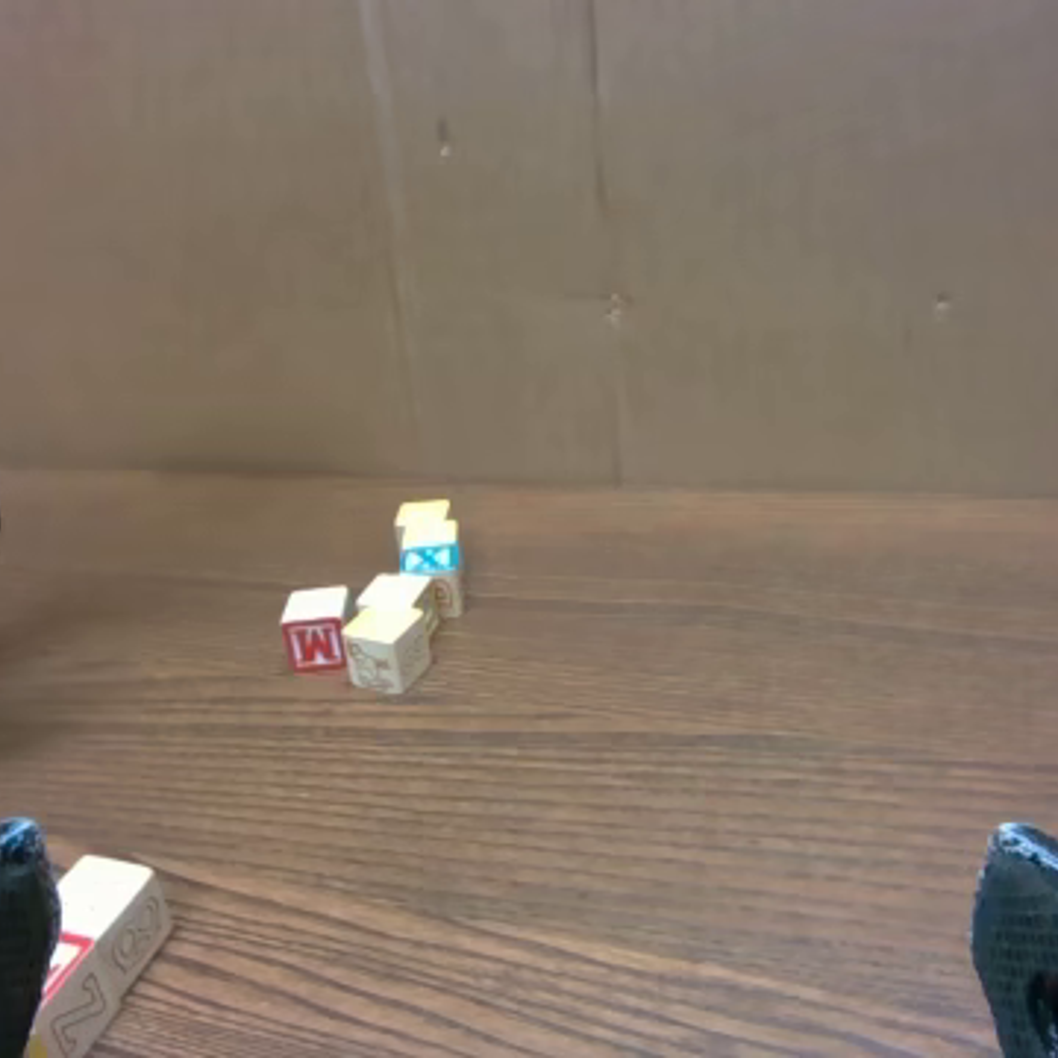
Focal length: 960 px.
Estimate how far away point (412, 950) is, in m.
0.317
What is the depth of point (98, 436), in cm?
80.5
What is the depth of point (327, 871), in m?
0.354
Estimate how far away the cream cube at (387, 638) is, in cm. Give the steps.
True span ≈ 3.9 cm
Opposite edges: (387, 609), (387, 692)
Span in pixels = 692 - 609 = 83 px
Distance = focal length × true span / span in pixels = 960 × 3.9 / 83 = 45.1 cm
